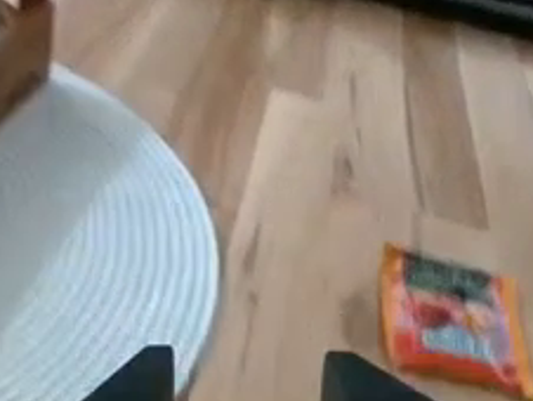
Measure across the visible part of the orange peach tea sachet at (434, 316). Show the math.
Physical span ≈ 6.3 cm
Endpoints: (384, 304), (521, 338)
Span in the image = √((521 − 384)² + (338 − 304)²) = 141 px
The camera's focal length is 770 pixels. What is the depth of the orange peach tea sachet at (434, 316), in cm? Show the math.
Distance from the camera = focal length × physical span ÷ span in the image = 770 × 6.3 ÷ 141 = 34.4 cm
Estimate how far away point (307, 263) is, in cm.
36.0
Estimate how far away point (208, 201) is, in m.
0.383
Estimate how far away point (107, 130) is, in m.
0.414
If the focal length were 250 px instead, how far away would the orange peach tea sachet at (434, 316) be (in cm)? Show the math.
Distance from the camera = focal length × physical span ÷ span in the image = 250 × 6.3 ÷ 141 = 11.2 cm
